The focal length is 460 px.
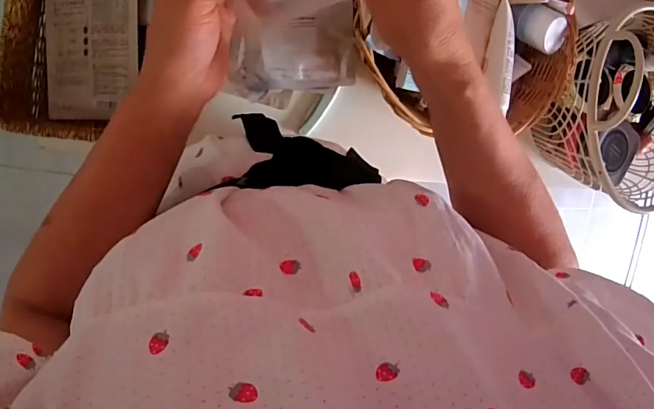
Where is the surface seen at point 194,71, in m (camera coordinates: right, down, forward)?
(-0.080, -0.079, 0.257)

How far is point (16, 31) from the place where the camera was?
35.0 centimetres

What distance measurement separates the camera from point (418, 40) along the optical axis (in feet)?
0.786

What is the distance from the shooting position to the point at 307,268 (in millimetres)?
235

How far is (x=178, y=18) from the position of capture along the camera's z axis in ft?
0.804

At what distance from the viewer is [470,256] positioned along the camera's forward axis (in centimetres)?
23.0

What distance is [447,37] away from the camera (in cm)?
23.7

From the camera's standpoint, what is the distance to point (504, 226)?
0.922 feet

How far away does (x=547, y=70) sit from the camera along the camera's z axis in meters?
0.439

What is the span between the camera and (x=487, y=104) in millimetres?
261
